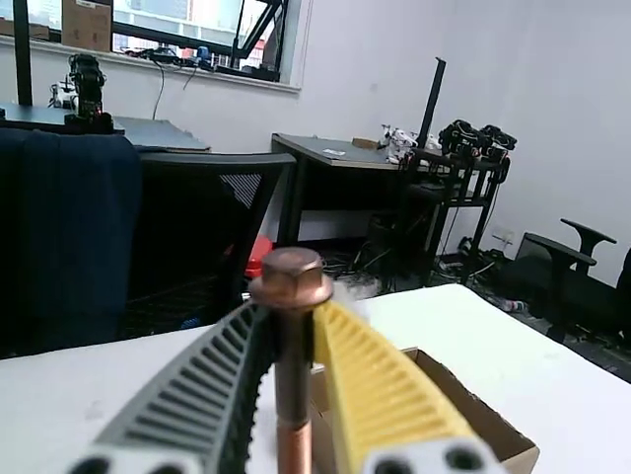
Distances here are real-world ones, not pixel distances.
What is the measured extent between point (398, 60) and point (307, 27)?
2.070ft

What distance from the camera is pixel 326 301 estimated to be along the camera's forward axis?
0.397 feet

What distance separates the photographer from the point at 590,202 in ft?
7.299

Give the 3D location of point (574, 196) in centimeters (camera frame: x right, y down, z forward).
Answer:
(131.9, -21.1, 228.4)

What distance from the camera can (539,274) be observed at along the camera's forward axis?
6.381 ft

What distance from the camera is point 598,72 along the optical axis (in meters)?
2.145

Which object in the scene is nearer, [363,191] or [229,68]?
[229,68]

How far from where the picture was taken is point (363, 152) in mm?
2318

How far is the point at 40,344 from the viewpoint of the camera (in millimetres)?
526

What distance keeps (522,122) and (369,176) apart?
2.944 ft

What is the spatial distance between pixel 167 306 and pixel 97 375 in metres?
0.286

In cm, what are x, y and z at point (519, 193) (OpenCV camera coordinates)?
(114.7, -25.0, 252.7)

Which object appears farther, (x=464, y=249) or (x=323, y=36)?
(x=464, y=249)

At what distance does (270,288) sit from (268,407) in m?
0.339

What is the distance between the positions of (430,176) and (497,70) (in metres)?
0.868

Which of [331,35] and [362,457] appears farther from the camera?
[331,35]

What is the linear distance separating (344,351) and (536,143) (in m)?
2.657

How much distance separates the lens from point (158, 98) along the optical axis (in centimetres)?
198.9

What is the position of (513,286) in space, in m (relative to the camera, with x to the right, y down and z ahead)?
(0.885, 0.222, 2.008)

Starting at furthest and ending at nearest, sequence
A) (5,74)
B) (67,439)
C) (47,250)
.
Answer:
(5,74)
(47,250)
(67,439)

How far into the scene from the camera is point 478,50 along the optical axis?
8.653 feet

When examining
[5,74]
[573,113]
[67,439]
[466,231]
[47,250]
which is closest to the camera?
[67,439]

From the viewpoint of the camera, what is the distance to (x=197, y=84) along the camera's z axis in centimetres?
204.6
